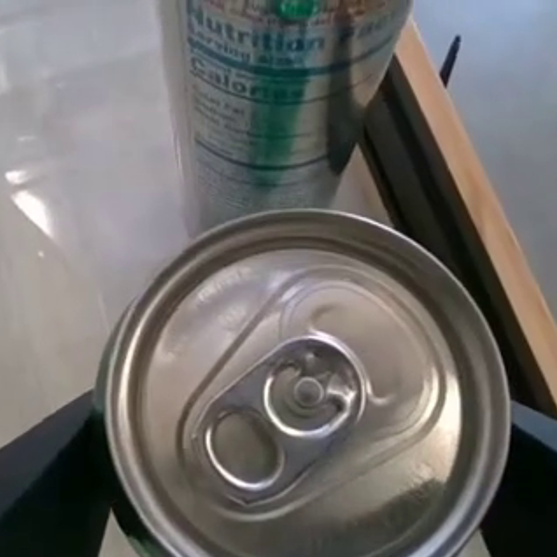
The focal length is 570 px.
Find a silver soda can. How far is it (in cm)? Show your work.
Pixel: (303, 391)
Edge pixels: (109, 450), (505, 388)
Apparent size = √((505 - 109)² + (450 - 388)²) = 401 px
True size ≈ 5.6 cm
Depth = focal length · true size / apparent size = 570 · 5.6 / 401 = 8.0 cm
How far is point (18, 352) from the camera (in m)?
0.203
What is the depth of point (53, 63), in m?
0.235
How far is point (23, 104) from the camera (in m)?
0.230
